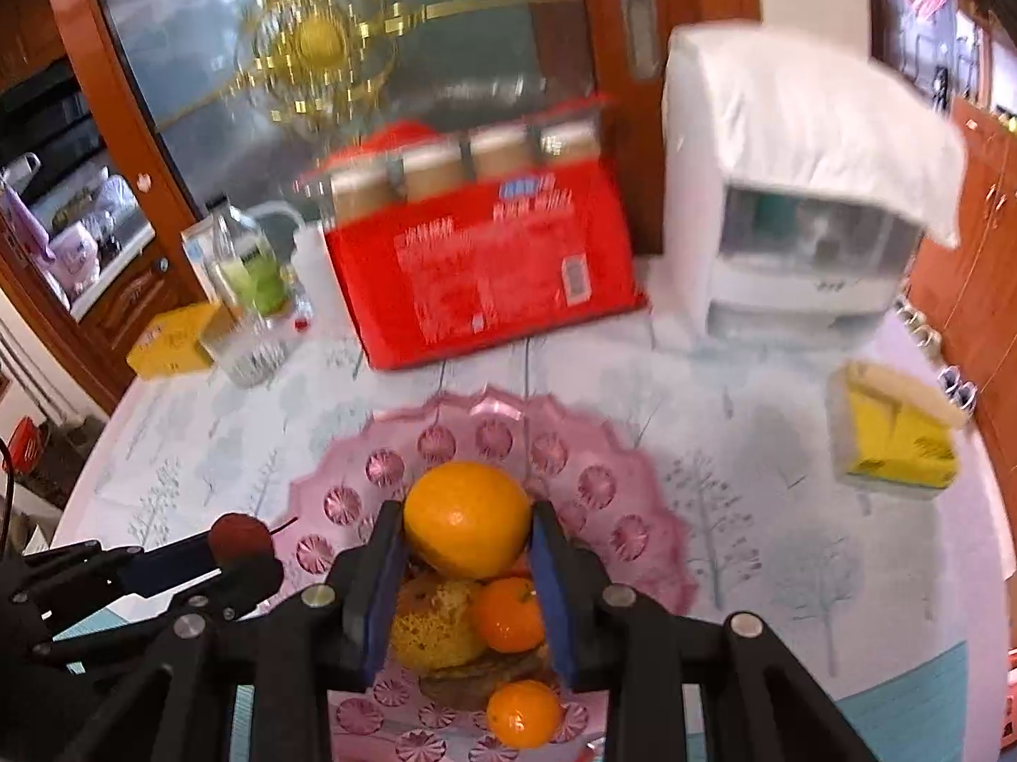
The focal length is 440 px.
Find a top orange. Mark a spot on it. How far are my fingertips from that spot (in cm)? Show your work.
Where the fingertips would meet: at (469, 518), depth ~ 12.9 cm
Top orange: at (466, 511), depth ~ 10.6 cm
Ahead = object depth - fingertip depth = 10.6 - 12.9 = -2.3 cm
Right of the fingertips ~ -0.1 cm
Down from the fingertips ~ -0.9 cm
Distance = sqrt(ahead**2 + right**2 + down**2) = sqrt((-2.3)**2 + (-0.1)**2 + (-0.9)**2) = 2.5 cm
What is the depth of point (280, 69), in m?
0.384
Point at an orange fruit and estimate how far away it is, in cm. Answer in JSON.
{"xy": [526, 711], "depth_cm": 17.5}
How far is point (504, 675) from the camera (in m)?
0.211
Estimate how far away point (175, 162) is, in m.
0.479
